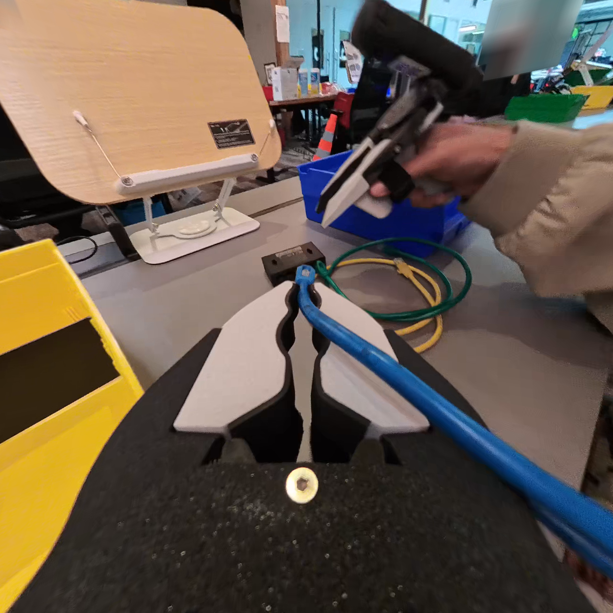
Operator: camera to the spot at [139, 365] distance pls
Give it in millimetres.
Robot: 272 mm.
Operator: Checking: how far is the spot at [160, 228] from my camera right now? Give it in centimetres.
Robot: 53.3 cm.
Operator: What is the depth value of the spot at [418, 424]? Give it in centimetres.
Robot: 6.4 cm.
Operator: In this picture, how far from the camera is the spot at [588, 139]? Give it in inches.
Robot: 8.6 in.
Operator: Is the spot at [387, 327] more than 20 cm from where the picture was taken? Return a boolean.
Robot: True
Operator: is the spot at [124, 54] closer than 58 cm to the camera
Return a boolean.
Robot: True
